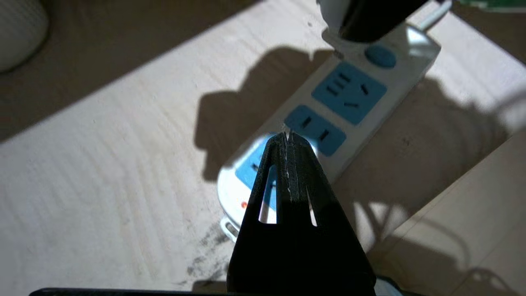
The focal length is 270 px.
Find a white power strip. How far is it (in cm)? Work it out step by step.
Position in the image: (337, 109)
Edge pixels: (286, 101), (353, 157)
Size in the image = √((353 − 286)² + (157 − 101)²) = 87 px
Physical size ≈ 5.5 cm
Depth = focal length × physical size ÷ size in the image = 270 × 5.5 ÷ 87 = 17.1 cm
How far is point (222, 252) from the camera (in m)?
0.174
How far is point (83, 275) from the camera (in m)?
0.173
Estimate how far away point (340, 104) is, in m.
0.171
